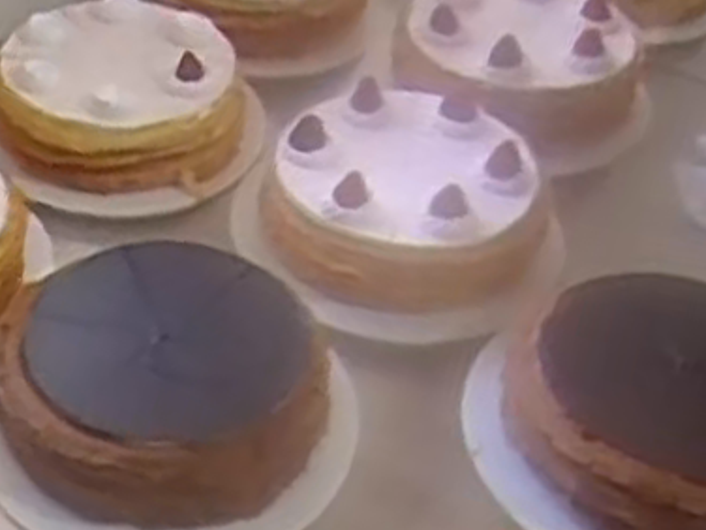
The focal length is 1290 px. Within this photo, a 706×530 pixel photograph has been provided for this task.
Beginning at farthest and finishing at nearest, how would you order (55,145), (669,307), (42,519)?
(55,145) → (669,307) → (42,519)

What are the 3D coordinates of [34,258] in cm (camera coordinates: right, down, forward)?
(-20.4, -0.4, 81.2)

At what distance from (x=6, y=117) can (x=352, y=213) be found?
0.241 meters

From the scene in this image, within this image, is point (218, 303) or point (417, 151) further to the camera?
point (417, 151)

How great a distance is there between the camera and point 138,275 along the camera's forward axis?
0.708m

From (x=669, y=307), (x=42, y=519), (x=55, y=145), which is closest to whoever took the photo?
(x=42, y=519)

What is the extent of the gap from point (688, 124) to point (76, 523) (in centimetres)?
53.7

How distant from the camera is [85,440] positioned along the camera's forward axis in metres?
0.627

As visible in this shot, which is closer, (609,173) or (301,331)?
(301,331)

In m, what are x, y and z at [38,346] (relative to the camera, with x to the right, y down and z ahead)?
(-0.165, 0.043, 0.668)

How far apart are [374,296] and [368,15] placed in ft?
1.027

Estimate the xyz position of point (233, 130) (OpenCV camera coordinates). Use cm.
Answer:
(-8.3, -9.4, 89.5)

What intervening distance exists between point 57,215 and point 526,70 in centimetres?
34.0

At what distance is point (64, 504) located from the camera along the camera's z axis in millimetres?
651

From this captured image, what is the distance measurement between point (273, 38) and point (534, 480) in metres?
0.440

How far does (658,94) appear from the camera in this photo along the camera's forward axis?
0.957m

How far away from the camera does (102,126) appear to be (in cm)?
82.2

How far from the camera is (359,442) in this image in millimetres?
703

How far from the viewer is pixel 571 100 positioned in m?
0.917

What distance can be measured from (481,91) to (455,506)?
12.28 inches

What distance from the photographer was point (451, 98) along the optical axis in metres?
0.881

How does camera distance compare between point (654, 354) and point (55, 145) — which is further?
point (55, 145)

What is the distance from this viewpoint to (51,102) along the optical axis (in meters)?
0.817
